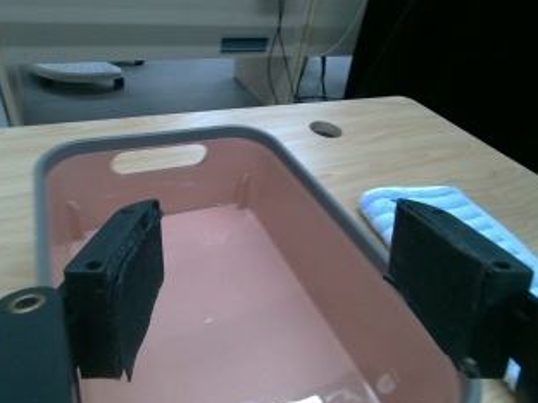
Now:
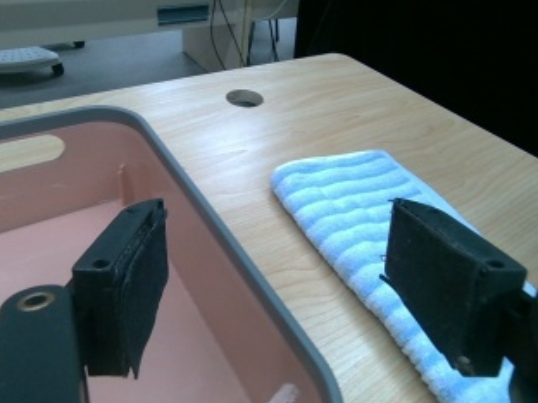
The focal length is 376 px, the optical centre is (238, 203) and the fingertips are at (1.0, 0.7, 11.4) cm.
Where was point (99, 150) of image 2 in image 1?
[230, 161]
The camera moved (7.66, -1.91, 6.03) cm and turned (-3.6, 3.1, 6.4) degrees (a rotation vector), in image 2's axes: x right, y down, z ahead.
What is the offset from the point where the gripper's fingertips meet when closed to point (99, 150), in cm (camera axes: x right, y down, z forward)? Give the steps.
Match in image 1: (230, 161)
Lens distortion: small
Without the rotation = (230, 161) rotated by (3.6, -3.1, -6.4) degrees = (203, 139)
Parallax in x = 203 - 99 = 104 px
Pixels from centre = 203 - 238 = -35 px
Depth = (focal length × move right - pixels from centre × move ahead) / parallax = (376 × 7.66 - (-35) × 6.03) / 104 = (2880.16 - (-211.05)) / 104 = 3091.21 / 104 = 29.7 cm
Right of the camera = (x - centre x) × depth / focal length = (99 - 238) × 29.7 / 376 = -11.0 cm
Down from the camera = (y - centre y) × depth / focal length = (150 - 203) × 29.7 / 376 = -4.2 cm
Offset = (right, down, depth) - fingertips = (-11.0, -4.2, 29.7) - (1.0, 0.7, 11.4) = (-12.0, -4.9, 18.3) cm
Is that point where the fingertips would close? no
